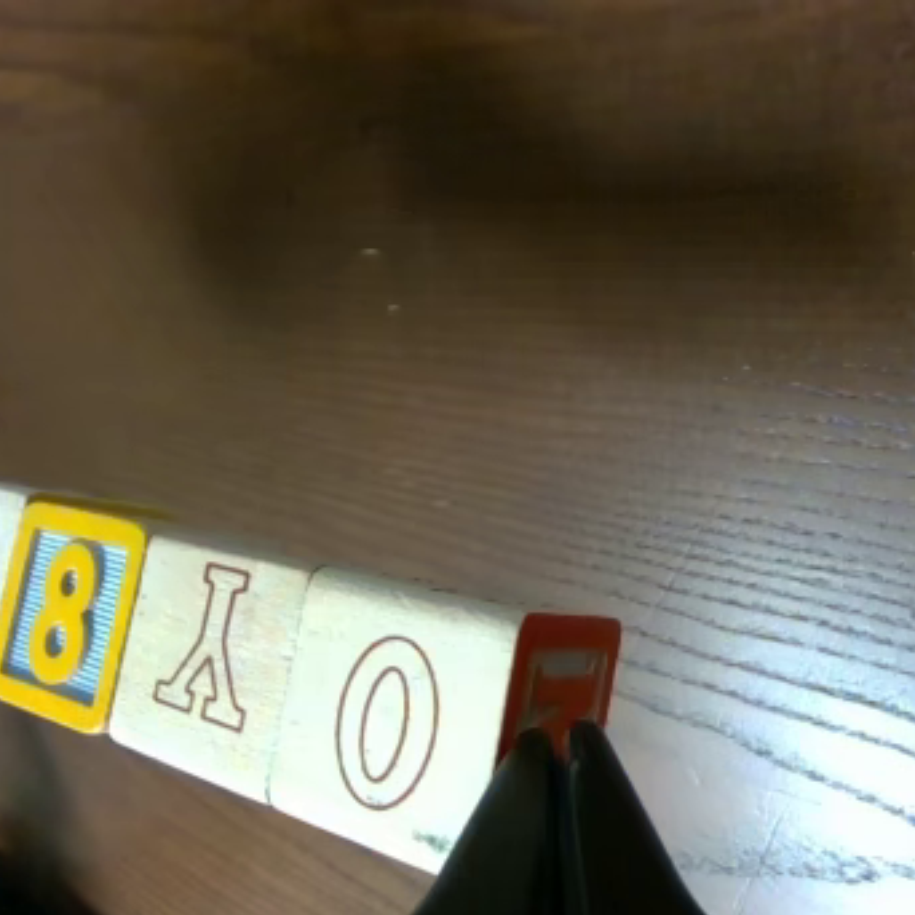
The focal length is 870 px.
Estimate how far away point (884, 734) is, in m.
0.19
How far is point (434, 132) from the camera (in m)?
0.23
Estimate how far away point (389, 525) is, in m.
0.27
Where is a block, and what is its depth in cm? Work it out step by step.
Position in the image: (201, 686)
Endpoints: (187, 768), (237, 546)
Size in pixels = √((237 − 187)² + (768 − 546)²) = 228 px
Real size ≈ 3.0 cm
Depth = focal length × real size / size in pixels = 870 × 3.0 / 228 = 11.4 cm
